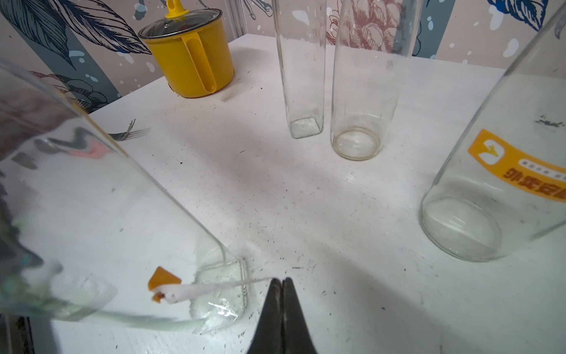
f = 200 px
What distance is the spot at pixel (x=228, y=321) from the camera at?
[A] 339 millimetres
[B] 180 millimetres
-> B
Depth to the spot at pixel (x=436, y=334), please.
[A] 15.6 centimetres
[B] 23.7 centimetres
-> A
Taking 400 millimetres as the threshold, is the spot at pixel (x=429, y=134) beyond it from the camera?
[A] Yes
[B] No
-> B
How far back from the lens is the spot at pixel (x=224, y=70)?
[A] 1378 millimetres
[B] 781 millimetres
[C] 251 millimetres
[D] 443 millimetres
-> D
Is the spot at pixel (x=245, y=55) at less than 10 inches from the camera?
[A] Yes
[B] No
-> B
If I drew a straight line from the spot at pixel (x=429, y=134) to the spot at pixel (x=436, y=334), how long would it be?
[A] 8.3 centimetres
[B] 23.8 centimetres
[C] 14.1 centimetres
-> B
